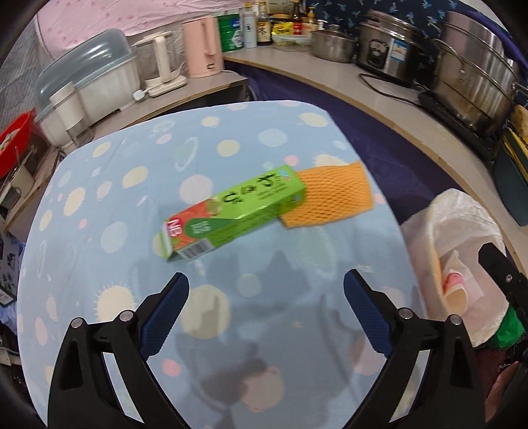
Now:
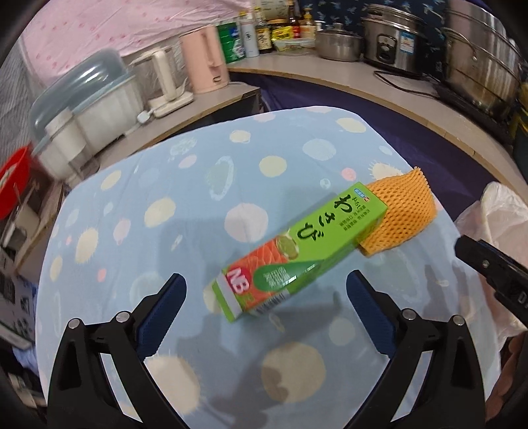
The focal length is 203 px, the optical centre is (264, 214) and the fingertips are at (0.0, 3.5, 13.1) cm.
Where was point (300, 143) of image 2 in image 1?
[258, 131]
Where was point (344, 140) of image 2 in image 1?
[300, 132]
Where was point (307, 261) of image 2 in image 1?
[225, 218]
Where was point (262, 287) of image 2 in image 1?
[189, 234]
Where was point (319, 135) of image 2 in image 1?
[278, 125]
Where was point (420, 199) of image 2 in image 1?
[353, 188]
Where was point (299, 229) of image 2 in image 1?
[225, 194]
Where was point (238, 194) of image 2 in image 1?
[195, 168]
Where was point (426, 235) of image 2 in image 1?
[355, 222]
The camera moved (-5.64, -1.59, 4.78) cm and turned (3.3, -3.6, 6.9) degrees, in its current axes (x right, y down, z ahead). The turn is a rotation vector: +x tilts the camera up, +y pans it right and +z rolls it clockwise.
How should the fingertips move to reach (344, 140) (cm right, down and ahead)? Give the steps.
In image 1: (300, 132)
Lens distortion: too large to triangulate
Depth by eye ≈ 27.5 cm
Right of the camera ≈ 12.0 cm
Down from the camera ≈ -11.1 cm
Offset = (right, down, depth) - fingertips = (12.0, -11.1, 27.5) - (0.0, 3.5, 13.1) = (12.0, -14.6, 14.4) cm
Between the fingers? no
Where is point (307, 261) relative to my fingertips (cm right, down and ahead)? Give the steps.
In image 1: (225, 218)
Lens distortion: small
Without the rotation = (225, 218) rotated by (-3.3, 3.6, -6.9) degrees = (239, 233)
Parallax in x = 239 - 307 = -68 px
Pixels from centre = 239 - 264 = -25 px
Depth = (focal length · move right - pixels from centre · move ahead) / parallax = (203 · (-5.64) - (-25) · 4.78) / (-68) = (-1144.92 - (-119.5)) / (-68) = -1025.42 / (-68) = 15.1 cm
Right of the camera ≈ 3.3 cm
Down from the camera ≈ 3.6 cm
Offset = (right, down, depth) - fingertips = (3.3, 3.6, 15.1) - (0.0, 3.5, 13.1) = (3.3, 0.1, 2.0) cm
Between the fingers? no
